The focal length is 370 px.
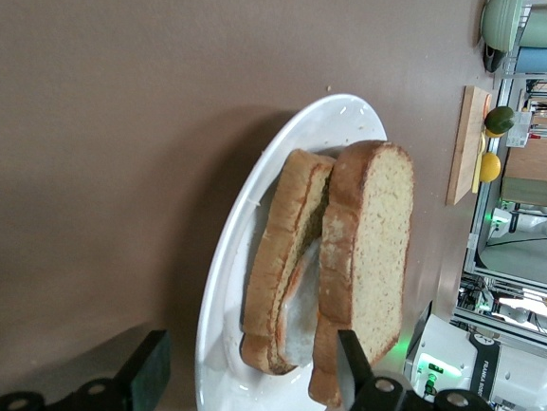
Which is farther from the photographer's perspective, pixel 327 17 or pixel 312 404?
pixel 312 404

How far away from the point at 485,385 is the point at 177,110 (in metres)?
0.78

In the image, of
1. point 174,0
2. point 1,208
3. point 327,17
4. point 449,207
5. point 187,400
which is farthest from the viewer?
point 449,207

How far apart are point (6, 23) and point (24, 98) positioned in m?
0.02

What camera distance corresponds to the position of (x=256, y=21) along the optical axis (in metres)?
0.18

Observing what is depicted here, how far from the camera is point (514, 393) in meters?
0.66

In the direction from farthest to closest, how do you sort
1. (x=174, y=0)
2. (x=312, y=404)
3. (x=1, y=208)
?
1. (x=312, y=404)
2. (x=174, y=0)
3. (x=1, y=208)

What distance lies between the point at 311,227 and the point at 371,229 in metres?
0.04

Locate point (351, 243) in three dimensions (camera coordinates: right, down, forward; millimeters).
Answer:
(38, 18, 178)

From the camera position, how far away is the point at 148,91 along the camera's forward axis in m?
0.14

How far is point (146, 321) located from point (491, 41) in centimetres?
81.0

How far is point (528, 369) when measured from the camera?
65.7cm

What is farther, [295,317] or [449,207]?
[449,207]

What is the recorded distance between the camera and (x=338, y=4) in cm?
23.8

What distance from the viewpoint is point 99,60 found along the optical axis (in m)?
0.12

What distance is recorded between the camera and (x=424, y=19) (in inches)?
15.58

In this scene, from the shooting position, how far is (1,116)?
9.9cm

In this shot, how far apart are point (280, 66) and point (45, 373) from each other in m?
0.17

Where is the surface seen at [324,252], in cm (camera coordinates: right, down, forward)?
(2.6, 2.3, 18.3)

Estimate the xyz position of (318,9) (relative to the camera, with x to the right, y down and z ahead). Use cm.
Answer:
(2.7, -11.7, 21.8)

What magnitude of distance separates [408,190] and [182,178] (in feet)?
0.51

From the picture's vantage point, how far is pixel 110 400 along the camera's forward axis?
0.343 feet
